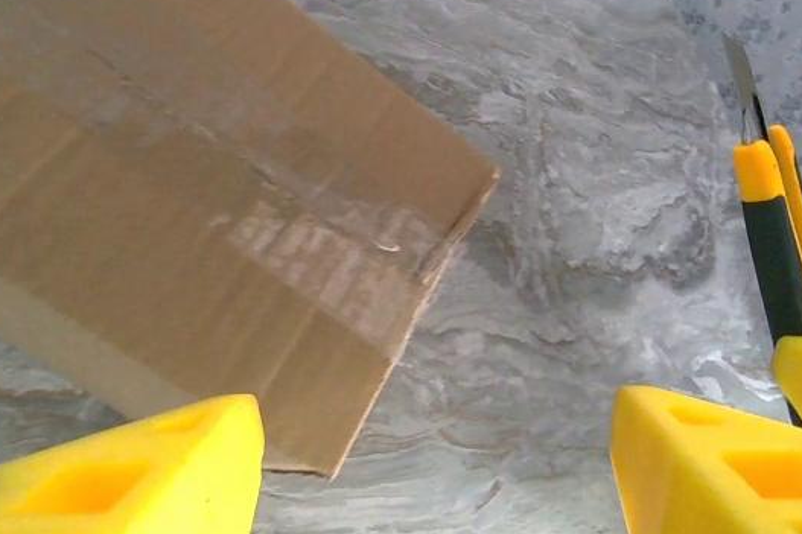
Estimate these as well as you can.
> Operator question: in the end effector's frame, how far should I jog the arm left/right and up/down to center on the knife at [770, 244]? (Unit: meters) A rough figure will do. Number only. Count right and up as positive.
+0.12, -0.03
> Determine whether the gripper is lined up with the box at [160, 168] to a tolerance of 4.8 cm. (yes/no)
No.
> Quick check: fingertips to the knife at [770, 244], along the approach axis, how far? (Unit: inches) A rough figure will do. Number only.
4
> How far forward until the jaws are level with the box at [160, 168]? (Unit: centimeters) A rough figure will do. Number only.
9
